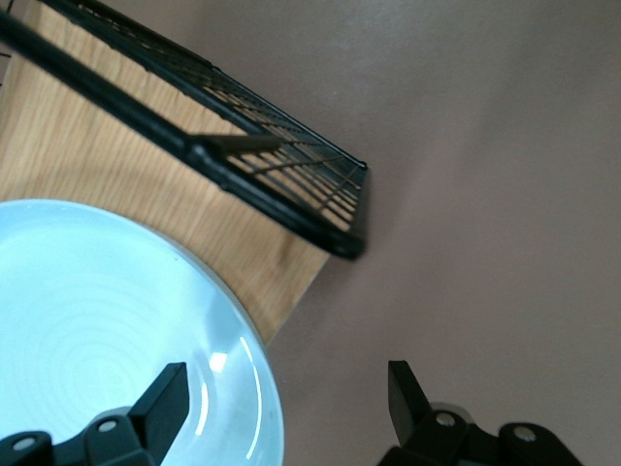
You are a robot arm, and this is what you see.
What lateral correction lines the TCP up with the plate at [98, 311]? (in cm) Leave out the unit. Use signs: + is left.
8.3

